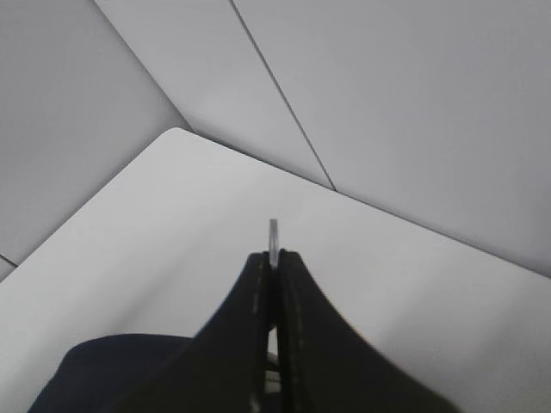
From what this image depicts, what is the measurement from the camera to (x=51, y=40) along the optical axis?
2.066 ft

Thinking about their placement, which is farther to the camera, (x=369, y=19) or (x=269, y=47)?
(x=269, y=47)

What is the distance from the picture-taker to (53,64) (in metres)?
0.640

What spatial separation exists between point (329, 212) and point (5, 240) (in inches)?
21.30

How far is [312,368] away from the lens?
0.066 m

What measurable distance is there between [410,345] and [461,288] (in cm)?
5.7

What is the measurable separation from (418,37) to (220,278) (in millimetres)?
313

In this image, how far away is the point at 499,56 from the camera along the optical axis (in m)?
0.190

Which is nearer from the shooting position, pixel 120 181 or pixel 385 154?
pixel 385 154

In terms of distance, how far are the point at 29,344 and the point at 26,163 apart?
0.904ft

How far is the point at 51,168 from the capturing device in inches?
26.83

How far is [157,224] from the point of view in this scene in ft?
1.894

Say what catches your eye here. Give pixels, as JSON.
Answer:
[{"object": "metal zipper ring", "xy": [274, 235]}]

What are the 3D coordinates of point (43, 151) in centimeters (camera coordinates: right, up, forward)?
(-36.7, 6.1, 66.7)

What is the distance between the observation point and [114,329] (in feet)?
1.556

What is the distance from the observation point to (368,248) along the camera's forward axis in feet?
1.234

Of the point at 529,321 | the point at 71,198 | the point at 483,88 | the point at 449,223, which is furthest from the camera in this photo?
the point at 71,198

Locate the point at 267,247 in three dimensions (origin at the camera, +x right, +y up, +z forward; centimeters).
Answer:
(-1.1, -5.9, 44.1)
